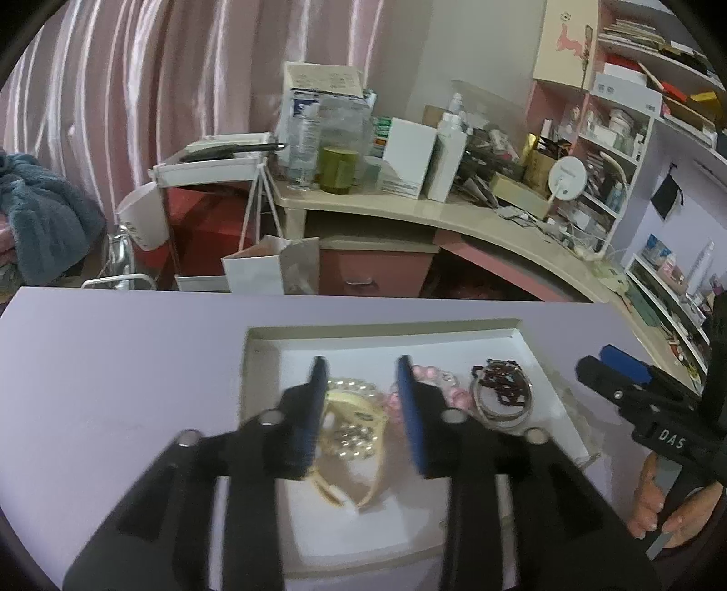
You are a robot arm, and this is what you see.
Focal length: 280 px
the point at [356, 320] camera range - 29 centimeters
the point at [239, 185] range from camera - 64 centimeters
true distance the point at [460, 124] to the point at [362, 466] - 91 centimeters
